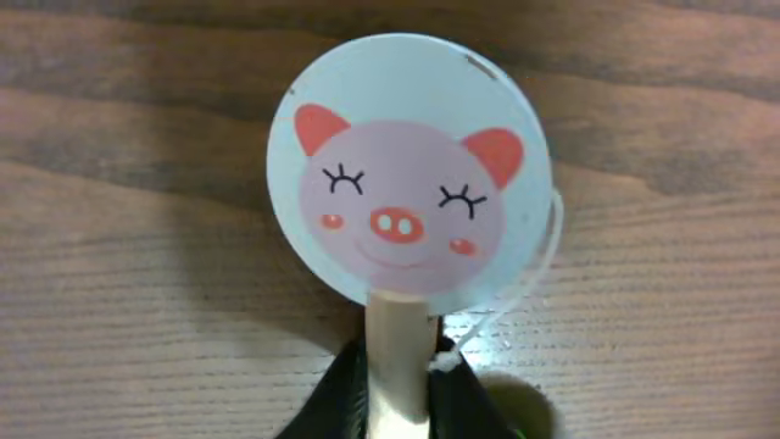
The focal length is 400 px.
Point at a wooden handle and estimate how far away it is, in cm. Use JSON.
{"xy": [402, 328], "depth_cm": 7.8}
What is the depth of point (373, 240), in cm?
7.2
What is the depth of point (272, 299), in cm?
9.3
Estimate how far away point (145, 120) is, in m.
0.077
